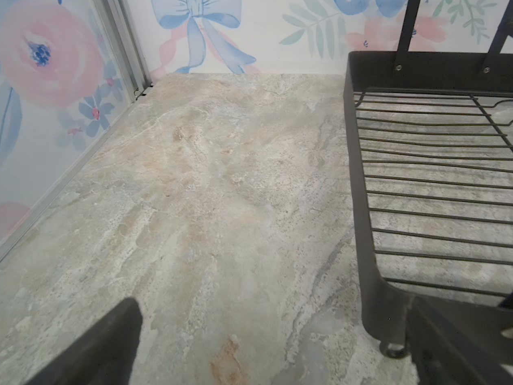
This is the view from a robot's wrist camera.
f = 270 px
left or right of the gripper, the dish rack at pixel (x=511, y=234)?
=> It's right for the dish rack at pixel (x=511, y=234).
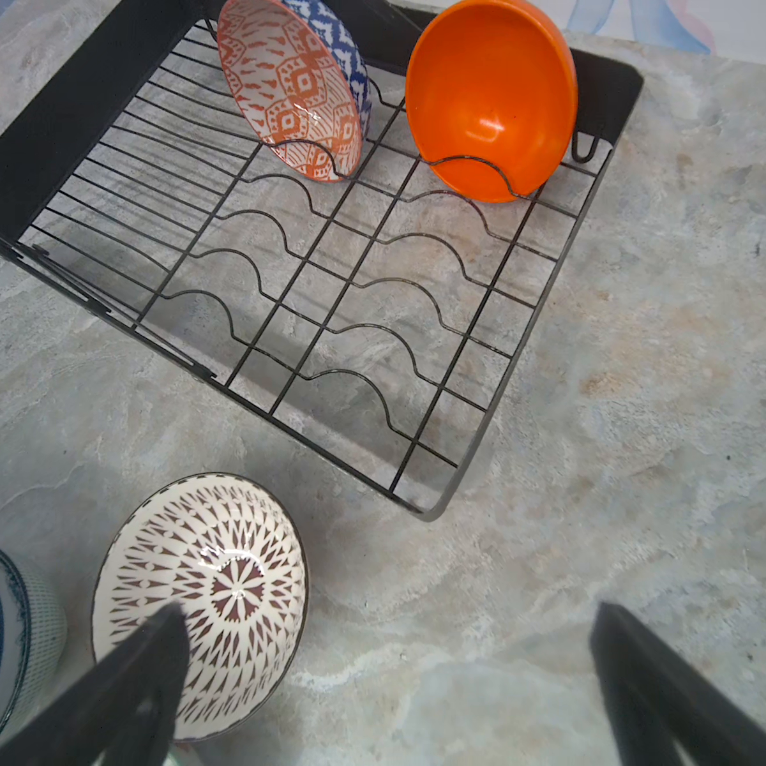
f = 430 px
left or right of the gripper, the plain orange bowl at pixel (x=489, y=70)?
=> It's right for the plain orange bowl at pixel (x=489, y=70).
